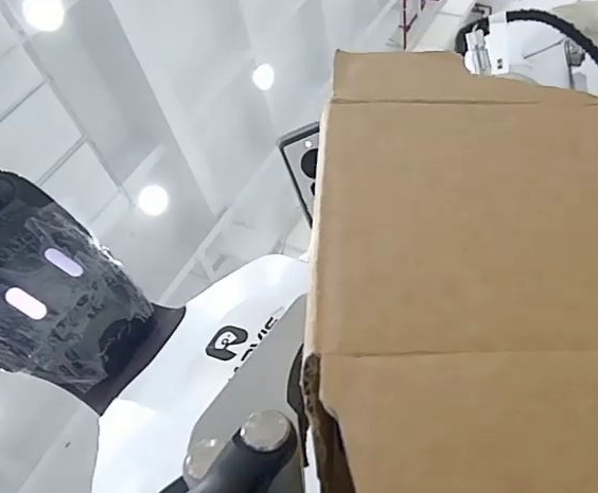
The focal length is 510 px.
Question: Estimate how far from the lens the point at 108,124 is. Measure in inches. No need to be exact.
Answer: 188 in

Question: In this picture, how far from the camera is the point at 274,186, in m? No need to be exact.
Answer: 5.49 m

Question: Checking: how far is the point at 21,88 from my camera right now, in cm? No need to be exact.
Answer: 425 cm

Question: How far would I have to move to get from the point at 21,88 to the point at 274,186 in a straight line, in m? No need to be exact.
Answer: 2.24 m

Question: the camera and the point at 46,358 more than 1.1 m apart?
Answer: no

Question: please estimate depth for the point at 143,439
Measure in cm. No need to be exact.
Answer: 41 cm

